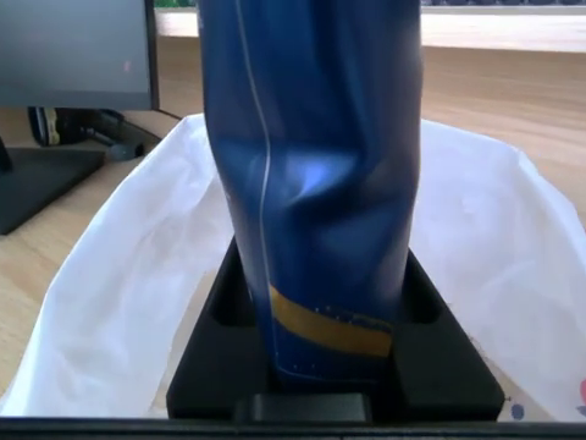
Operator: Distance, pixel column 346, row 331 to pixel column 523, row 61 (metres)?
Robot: 0.336 metres.
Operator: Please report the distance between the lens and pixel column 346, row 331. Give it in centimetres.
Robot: 6.3 centimetres.
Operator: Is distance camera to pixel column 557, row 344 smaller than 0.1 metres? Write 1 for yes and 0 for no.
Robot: 0
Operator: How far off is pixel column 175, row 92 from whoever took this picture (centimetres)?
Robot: 45.9 centimetres.
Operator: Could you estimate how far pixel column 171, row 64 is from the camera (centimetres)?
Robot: 43.7 centimetres.
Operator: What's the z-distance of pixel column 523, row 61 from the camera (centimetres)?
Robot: 31.5 centimetres.
